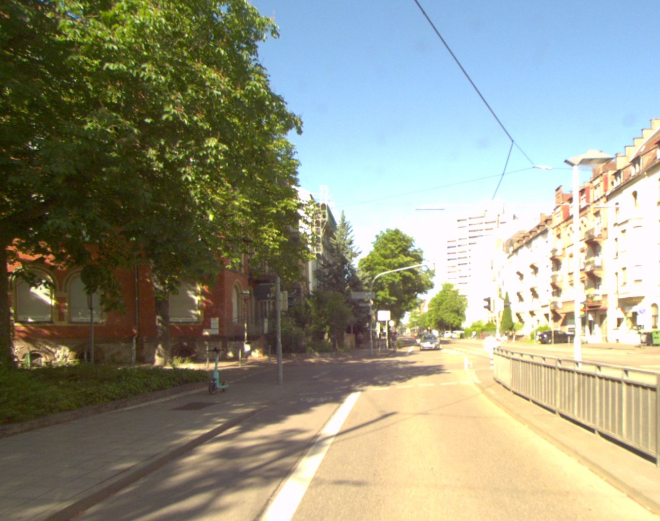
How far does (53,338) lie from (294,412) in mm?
18091

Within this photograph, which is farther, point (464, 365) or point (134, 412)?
point (464, 365)

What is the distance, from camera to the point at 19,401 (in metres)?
7.57

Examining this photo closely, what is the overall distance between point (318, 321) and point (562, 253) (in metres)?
39.3

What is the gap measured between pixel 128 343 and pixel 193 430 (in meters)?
18.8

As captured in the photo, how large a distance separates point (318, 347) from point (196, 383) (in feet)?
51.2

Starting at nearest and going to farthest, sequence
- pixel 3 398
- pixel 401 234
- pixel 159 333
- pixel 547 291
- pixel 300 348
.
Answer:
pixel 3 398 < pixel 159 333 < pixel 300 348 < pixel 401 234 < pixel 547 291

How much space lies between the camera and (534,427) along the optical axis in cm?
654

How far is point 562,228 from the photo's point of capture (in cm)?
5795

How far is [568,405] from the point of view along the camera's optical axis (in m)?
6.14

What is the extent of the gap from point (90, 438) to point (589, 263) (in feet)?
169

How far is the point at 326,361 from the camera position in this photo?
84.1ft

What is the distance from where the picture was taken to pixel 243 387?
15.1m

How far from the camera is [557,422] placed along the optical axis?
653 centimetres

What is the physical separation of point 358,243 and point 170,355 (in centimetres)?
2521

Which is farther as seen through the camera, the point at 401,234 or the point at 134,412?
the point at 401,234

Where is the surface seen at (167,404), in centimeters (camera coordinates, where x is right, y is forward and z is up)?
(-377, 1119, -347)

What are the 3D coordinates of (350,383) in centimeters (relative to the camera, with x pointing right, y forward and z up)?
(77, 1562, -427)

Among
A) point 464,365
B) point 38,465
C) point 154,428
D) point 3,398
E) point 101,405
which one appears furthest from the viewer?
point 464,365

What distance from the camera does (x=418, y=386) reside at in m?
13.2

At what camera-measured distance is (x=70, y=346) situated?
23.9 m

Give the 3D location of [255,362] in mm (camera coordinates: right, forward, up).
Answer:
(-3743, 24485, -5472)

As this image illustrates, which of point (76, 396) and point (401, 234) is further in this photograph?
point (401, 234)
